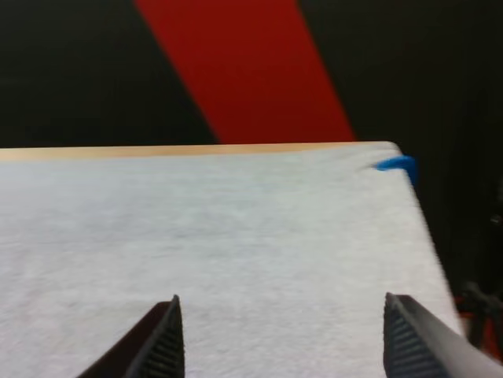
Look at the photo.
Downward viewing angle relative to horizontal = 35 deg
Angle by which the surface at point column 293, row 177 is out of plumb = 90 deg
